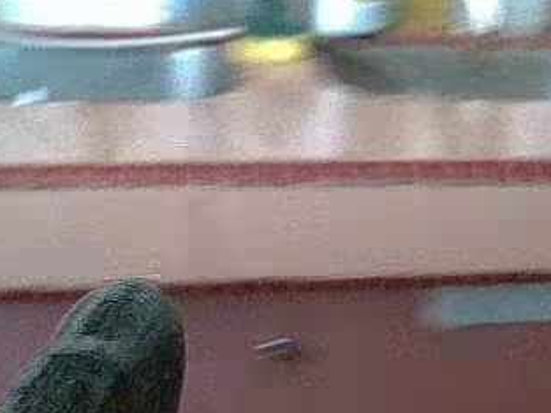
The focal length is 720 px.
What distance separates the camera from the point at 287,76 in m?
0.652

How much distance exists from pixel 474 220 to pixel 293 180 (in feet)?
0.381

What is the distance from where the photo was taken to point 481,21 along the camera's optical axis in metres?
0.901

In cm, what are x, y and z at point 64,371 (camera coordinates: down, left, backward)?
(1.7, 2.2, -7.4)

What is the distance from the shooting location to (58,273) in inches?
17.23

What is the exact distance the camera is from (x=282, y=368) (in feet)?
1.793

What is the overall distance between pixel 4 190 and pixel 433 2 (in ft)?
2.182

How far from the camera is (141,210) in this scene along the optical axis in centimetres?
42.5

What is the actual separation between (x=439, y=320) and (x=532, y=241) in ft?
0.386

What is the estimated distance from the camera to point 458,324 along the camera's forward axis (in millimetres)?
533

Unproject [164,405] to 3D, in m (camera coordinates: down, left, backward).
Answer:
(0.026, 0.015, -0.094)

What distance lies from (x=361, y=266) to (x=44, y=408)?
1.268 ft

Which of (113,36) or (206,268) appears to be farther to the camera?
(113,36)

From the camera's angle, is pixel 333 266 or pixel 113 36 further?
pixel 113 36

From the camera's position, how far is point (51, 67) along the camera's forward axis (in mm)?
868

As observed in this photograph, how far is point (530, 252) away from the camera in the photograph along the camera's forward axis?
0.448m

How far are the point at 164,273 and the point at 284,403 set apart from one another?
18.3cm

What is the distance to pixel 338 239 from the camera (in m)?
0.438

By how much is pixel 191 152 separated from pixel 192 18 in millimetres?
480

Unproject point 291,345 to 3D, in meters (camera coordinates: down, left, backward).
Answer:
(0.106, -0.012, -0.537)
